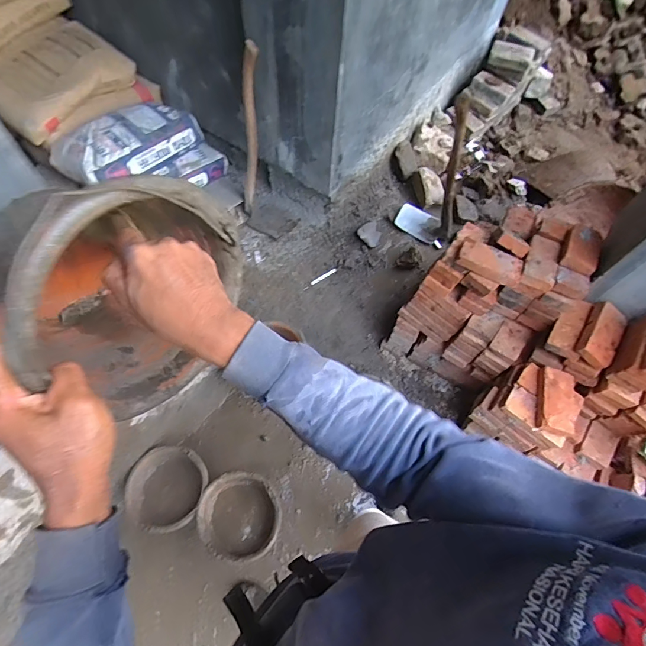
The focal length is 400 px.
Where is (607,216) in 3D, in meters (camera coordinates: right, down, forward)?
(1.310, -0.489, 1.820)

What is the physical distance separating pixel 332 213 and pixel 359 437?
1607mm

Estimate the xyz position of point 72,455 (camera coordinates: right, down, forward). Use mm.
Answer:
(-190, 100, 299)

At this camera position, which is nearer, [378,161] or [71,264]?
[71,264]

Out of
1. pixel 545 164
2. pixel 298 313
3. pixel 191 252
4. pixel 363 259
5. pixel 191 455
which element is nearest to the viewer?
pixel 191 252

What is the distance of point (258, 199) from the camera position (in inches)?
74.51

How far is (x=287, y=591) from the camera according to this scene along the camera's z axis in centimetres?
44.6

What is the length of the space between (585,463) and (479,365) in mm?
438

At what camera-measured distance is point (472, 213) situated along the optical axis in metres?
2.004

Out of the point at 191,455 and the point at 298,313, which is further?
the point at 298,313

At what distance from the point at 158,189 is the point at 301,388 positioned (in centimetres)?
21.2

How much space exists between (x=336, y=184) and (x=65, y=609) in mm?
1598

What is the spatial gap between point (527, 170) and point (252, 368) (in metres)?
2.368

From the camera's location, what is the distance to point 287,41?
1.265 m

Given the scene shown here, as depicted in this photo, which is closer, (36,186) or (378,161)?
(36,186)

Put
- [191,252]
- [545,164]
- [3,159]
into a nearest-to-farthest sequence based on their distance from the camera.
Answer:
[191,252] → [3,159] → [545,164]

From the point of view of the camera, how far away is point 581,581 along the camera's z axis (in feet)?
0.702

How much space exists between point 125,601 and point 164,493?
1.096 metres

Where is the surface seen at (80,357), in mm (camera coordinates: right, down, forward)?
(-267, 37, 435)

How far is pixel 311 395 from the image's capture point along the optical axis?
36.4cm

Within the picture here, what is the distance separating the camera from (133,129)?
1624 mm

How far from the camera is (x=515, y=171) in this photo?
224.4 cm

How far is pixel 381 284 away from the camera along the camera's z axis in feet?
6.003
